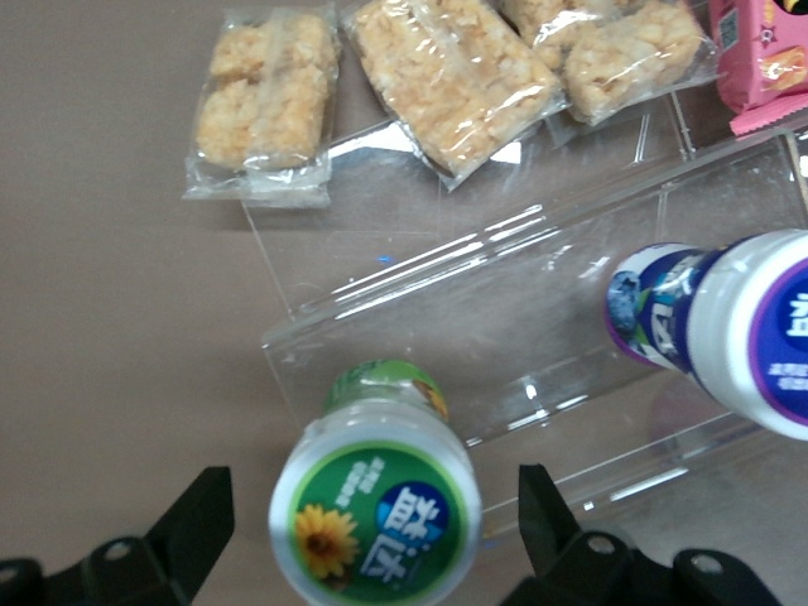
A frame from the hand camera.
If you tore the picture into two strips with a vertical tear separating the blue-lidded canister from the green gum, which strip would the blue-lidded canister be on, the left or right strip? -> Right
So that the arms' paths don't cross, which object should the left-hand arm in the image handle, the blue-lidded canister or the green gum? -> The green gum
